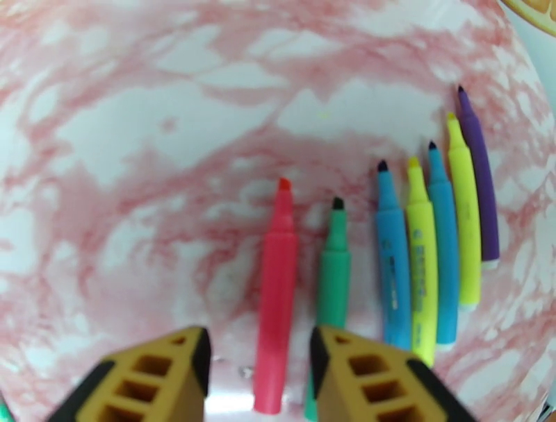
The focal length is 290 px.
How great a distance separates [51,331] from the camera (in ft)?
0.412

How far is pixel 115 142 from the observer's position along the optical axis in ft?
0.469

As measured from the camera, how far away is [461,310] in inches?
5.42

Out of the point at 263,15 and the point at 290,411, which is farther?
the point at 263,15

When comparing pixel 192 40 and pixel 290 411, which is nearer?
pixel 290 411

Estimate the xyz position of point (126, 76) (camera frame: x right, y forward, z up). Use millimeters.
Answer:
(-82, 149, 75)

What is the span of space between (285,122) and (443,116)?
10.7 centimetres

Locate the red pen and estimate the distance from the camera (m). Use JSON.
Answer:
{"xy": [279, 278], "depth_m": 0.126}

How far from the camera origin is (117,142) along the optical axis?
14.3 centimetres

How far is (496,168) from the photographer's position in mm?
152

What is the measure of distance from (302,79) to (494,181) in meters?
0.151

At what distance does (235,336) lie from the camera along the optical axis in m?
0.132

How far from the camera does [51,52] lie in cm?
15.0

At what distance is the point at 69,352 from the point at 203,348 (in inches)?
4.70

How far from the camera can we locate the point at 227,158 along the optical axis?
144mm

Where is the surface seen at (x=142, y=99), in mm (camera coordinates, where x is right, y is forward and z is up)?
(-68, 147, 57)

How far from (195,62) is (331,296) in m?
0.145

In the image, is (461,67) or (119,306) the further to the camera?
(461,67)
